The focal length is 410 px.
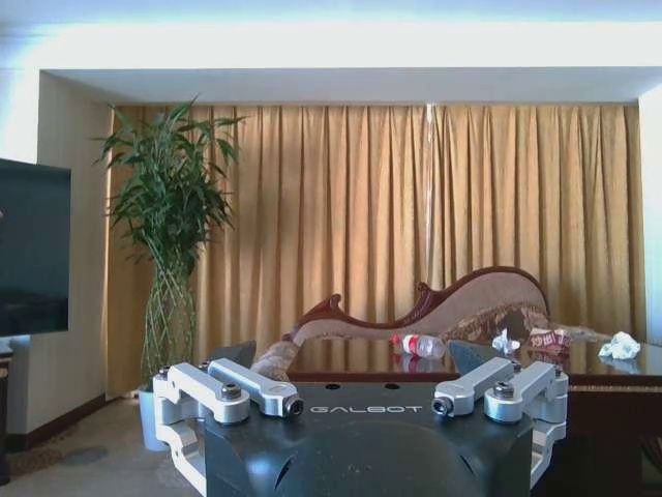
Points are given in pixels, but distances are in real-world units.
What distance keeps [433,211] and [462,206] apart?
244 millimetres

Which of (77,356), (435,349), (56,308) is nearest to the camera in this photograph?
(435,349)

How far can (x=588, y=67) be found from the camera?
2.41m

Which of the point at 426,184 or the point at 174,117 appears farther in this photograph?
the point at 426,184

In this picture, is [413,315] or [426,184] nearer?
[413,315]

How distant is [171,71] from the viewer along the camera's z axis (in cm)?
249.4

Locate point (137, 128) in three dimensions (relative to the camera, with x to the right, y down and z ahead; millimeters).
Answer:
(-1508, -964, 3118)

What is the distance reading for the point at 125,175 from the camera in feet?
10.56

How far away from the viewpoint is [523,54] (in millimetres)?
2397

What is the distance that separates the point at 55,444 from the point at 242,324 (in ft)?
4.50

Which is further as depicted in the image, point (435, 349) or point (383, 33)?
point (383, 33)

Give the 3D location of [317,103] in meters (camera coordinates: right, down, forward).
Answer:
(-0.123, -1.181, 3.178)

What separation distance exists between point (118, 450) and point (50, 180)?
1.62 m

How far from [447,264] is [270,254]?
1.39 metres

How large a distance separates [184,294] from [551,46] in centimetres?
267.9

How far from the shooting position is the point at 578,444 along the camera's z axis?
4.620 feet

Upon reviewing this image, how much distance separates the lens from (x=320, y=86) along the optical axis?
107.40 inches

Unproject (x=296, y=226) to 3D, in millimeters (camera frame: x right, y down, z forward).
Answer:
(-287, -219, 3216)

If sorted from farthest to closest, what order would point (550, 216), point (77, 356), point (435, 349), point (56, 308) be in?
point (550, 216), point (77, 356), point (56, 308), point (435, 349)

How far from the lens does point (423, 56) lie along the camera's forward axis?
7.893 ft

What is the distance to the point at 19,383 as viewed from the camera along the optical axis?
2.40 metres

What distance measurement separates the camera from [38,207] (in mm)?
2241

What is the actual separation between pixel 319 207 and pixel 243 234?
632 mm
